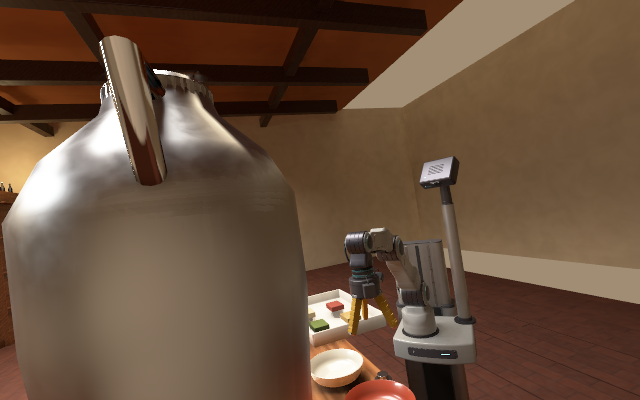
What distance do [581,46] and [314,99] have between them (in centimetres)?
492.7

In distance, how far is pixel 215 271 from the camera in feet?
1.216

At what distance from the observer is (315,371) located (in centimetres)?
105.2

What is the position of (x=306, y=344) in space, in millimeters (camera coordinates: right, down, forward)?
(-23, 244, 510)

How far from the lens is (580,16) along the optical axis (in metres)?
4.694

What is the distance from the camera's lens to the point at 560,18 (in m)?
4.949

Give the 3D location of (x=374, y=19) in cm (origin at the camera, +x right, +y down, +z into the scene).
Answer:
(67.3, -222.7, 372.9)

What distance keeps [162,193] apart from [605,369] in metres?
3.367

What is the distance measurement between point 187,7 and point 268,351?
358.3cm

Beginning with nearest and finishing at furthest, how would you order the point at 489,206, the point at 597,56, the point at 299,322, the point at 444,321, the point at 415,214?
the point at 299,322 < the point at 444,321 < the point at 597,56 < the point at 489,206 < the point at 415,214

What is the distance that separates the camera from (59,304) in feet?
1.097

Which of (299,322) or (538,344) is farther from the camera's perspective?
(538,344)

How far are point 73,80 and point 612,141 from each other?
769.3 cm

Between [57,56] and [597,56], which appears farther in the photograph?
[597,56]

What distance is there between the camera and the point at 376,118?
8781 millimetres

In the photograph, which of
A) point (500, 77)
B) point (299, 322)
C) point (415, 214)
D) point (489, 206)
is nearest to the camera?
point (299, 322)

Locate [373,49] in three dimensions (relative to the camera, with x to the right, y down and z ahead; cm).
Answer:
(93.3, -262.4, 526.8)

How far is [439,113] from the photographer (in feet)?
25.305

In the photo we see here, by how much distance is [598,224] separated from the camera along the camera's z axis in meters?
4.813

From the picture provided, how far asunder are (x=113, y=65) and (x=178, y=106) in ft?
0.606

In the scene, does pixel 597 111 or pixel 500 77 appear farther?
pixel 500 77

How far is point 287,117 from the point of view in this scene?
7.897 m

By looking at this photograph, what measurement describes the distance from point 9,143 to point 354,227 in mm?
7689
